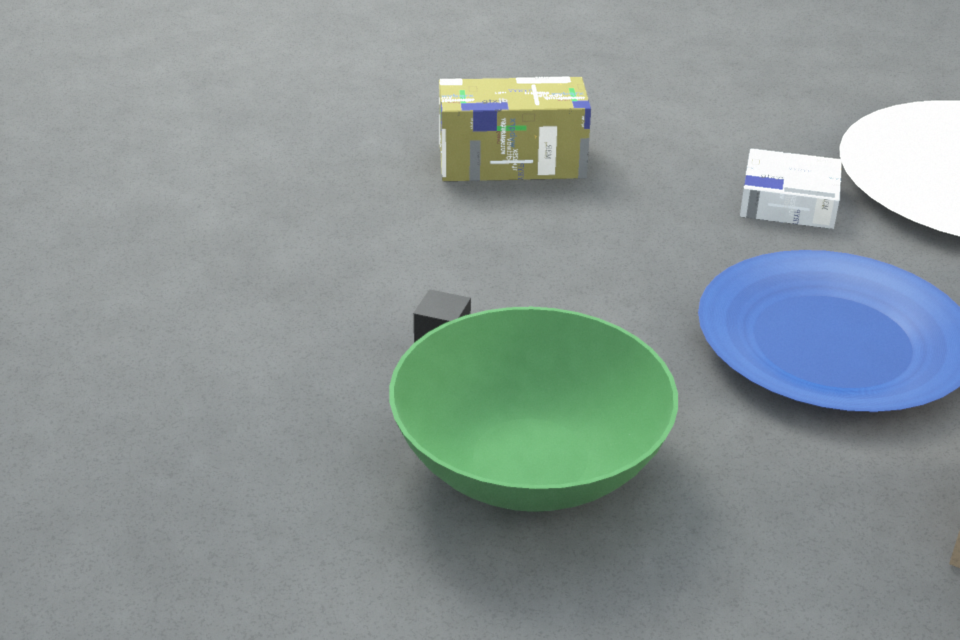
need width of the box at pixel column 514, row 128
[m] Round it. Number only.
=> 0.09
What's the actual width across the bowl at pixel column 533, row 406 (m)? Round it. Number only.
=> 0.18
nearer the camera? the box at pixel column 514, row 128 or the plate at pixel column 834, row 330
=> plate
Can you estimate how long the box at pixel column 514, row 128 is (m)? Round it. Number only.
=> 0.13
